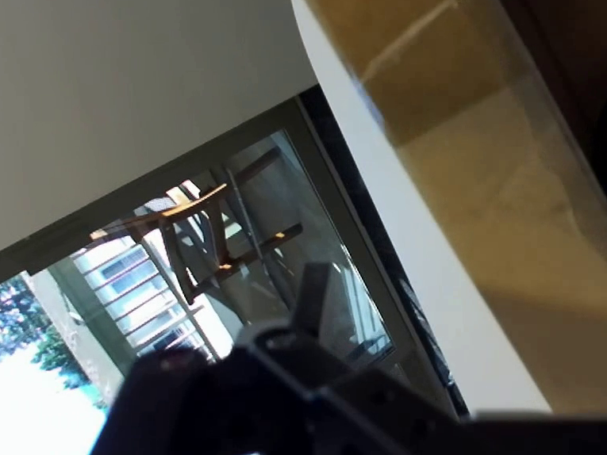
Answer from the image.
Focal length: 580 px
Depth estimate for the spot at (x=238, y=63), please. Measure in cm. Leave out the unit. 158.3
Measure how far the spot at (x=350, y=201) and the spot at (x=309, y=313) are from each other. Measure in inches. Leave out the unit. 96.4
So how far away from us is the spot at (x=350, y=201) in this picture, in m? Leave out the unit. 2.565
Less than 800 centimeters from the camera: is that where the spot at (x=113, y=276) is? yes
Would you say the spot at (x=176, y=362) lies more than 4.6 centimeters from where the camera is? yes
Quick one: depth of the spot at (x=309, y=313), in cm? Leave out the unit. 13.0
